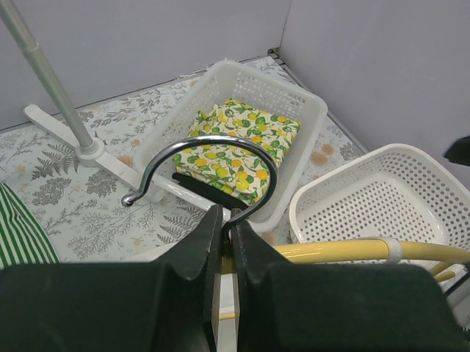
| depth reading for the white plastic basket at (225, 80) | 0.653 metres. |
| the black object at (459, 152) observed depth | 0.148 metres. |
